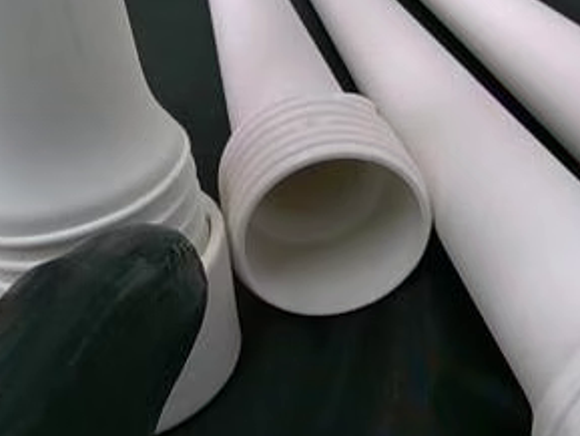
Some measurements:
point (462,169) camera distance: 7.6 inches
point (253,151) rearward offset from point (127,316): 4.5 inches
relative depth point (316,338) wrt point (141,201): 1.7 inches
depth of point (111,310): 3.0 inches
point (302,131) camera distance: 7.5 inches
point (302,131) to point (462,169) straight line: 1.6 inches
